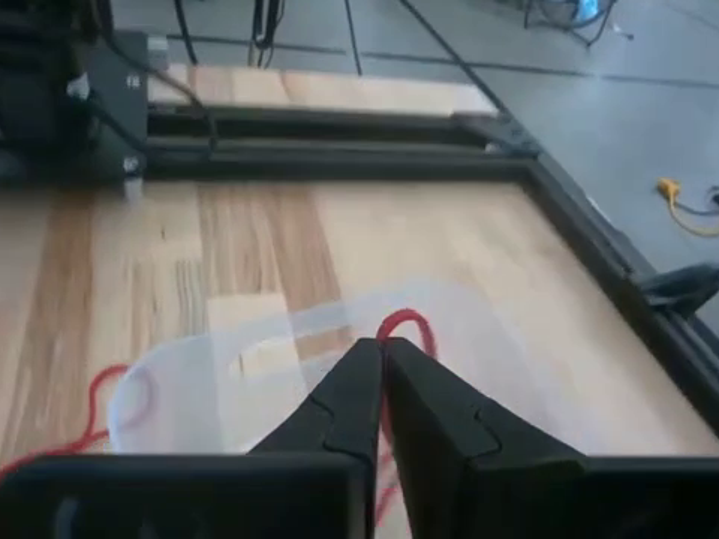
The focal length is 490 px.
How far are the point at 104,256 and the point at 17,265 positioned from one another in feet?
0.141

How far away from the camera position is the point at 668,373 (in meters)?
0.309

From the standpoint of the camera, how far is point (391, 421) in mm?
97

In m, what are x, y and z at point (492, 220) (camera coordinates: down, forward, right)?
(-0.037, 0.380, 0.101)

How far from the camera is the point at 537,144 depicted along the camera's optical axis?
1.425 feet

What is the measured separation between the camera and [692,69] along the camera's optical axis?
12.078 ft

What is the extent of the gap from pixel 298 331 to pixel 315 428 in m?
0.203

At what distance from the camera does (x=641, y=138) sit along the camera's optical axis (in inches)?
106.74

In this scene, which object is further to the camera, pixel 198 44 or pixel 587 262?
pixel 198 44

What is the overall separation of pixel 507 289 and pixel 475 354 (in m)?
0.065

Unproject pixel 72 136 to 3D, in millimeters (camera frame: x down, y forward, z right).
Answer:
(-82, 293, -178)

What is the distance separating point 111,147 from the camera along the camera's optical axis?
0.299 metres

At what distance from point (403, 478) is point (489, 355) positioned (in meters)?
0.207

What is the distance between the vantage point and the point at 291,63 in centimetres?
251.1

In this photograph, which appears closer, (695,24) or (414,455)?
(414,455)

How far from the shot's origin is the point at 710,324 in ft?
5.787

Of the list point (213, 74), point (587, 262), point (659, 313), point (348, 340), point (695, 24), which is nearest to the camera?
point (348, 340)
